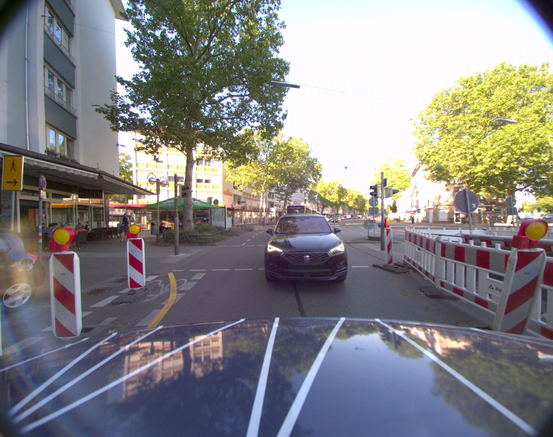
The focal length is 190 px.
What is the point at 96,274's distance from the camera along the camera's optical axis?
235 inches

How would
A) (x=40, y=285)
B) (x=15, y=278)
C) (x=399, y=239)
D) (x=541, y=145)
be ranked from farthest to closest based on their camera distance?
(x=541, y=145), (x=399, y=239), (x=15, y=278), (x=40, y=285)

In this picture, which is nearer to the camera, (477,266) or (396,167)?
(477,266)

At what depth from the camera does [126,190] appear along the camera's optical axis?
1424 cm

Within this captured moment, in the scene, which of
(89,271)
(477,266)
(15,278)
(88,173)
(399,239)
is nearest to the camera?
(477,266)

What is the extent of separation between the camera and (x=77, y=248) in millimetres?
9825

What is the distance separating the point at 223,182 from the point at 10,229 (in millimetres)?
26139

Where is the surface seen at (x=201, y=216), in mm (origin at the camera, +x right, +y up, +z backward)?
(-12367, 758, -31671)

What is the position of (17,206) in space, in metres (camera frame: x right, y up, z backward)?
(-11.36, 0.64, -8.49)

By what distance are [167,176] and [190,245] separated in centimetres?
2443

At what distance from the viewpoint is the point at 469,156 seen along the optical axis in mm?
24360

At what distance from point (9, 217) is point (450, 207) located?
185 ft

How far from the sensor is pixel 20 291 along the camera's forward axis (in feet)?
11.1

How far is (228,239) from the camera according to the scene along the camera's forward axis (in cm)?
1318

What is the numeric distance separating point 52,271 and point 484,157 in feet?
117

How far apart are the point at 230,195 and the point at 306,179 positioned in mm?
18056

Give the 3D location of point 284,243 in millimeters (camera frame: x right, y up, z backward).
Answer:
(153, -540, -4507)

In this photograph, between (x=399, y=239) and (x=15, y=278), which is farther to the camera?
(x=399, y=239)

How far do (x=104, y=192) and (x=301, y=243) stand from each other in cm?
1625

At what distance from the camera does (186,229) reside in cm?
1216

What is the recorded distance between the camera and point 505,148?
21.6 m

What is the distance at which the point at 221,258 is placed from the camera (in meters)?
8.03

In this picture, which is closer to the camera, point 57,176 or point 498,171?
point 57,176
